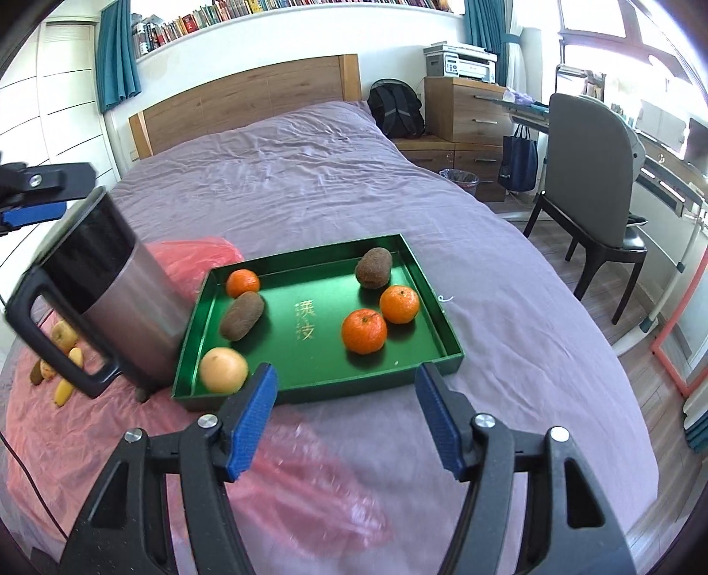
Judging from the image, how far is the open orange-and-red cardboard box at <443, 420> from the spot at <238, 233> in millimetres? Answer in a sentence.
I'd need a view that shows the open orange-and-red cardboard box, and this one doesn't.
What's the distance to the spot at <245, 346> from the camera position in millimetres? Tell me briefly.
Somewhere near 307 millimetres.
Give the pixel coordinates of a pale yellow round fruit.
<224, 370>
